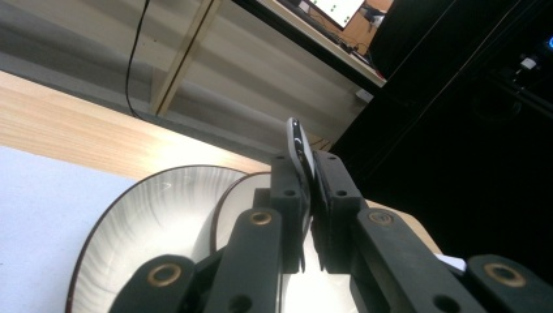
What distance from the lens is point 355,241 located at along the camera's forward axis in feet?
0.24

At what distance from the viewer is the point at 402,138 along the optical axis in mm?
1291

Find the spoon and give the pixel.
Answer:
(300, 148)

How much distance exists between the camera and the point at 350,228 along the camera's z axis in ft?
0.25

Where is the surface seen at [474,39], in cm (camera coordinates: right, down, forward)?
(75.2, -44.6, 107.1)

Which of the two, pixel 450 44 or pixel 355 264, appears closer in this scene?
pixel 355 264

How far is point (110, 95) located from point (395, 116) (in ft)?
4.24

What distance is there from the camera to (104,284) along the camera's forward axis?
0.13 meters

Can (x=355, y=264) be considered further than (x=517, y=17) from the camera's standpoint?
No

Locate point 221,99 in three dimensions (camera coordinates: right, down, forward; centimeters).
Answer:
(-36.4, -37.0, 184.1)

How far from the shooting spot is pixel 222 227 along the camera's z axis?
0.12 m

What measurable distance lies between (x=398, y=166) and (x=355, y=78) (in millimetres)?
549

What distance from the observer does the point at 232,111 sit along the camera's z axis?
186.3cm

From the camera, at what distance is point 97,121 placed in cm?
24.7

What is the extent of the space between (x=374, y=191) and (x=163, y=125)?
1119mm

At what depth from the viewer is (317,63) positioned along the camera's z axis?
1.45 metres

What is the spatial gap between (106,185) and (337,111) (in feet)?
5.37

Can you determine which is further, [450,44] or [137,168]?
[450,44]
